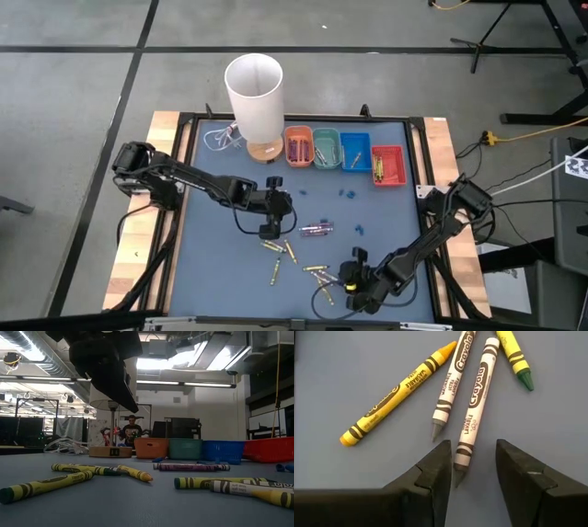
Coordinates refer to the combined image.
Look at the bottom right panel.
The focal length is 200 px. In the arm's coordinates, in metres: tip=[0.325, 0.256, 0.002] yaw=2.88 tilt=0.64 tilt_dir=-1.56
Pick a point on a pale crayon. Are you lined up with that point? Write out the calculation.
Pale crayon: pixel (473, 398)
Going straight down, the gripper lands at: (475, 449)
Offset right in the image ≈ 0.000 m
Offset up in the image ≈ 0.029 m
Image right, in the arm's axes = (cos(yaw), sin(yaw)) = (cos(2.88), sin(2.88)) = (-0.966, 0.259)
Image up, in the arm's axes = (-sin(yaw), cos(yaw)) = (-0.259, -0.966)
Move = offset right × image right + offset up × image up = 0.000 × (-0.966, 0.259) + 0.029 × (-0.259, -0.966) = (-0.008, -0.028) m
New position = tip + move = (0.325, 0.256) + (-0.008, -0.028) = (0.317, 0.228) m
Distance to move = √((-0.008)² + (-0.028)²) = 0.029 m
Lined up (within 0.02 m)? 0.029 ≥ 0.02, so no
